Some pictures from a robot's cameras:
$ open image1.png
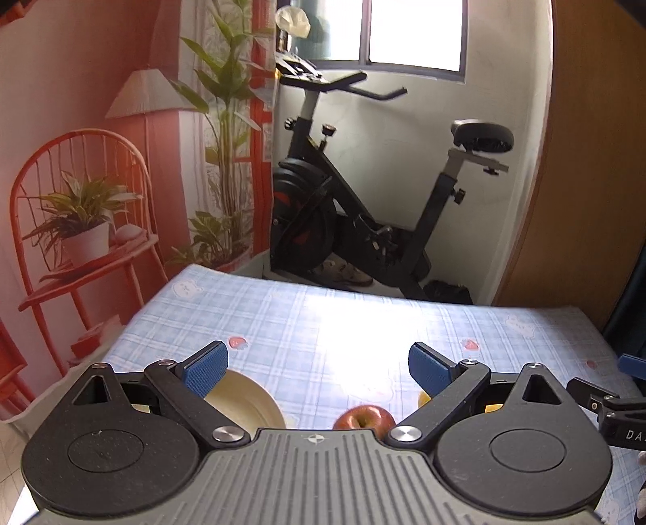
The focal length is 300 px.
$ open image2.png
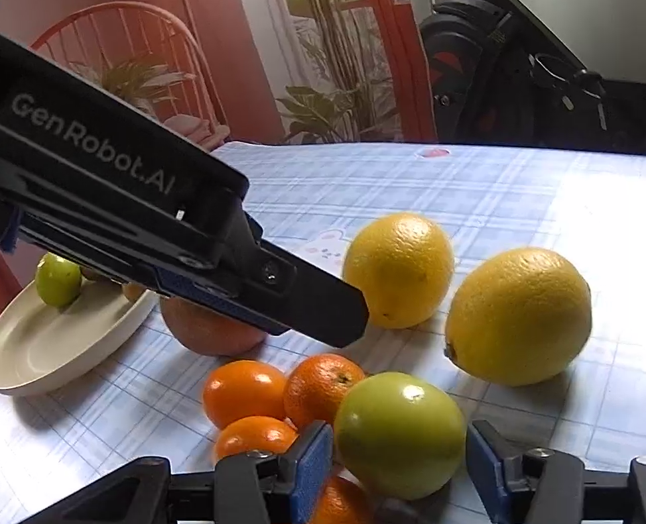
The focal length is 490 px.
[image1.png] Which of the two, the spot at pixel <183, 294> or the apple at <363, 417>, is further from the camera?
the spot at pixel <183, 294>
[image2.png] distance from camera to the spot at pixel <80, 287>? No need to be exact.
41cm
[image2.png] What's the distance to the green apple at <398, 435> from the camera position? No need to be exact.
14cm
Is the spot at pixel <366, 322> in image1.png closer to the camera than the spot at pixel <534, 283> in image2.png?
no
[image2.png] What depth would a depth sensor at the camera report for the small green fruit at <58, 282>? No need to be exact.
39cm
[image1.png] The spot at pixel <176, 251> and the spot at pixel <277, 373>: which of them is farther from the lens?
the spot at pixel <176, 251>
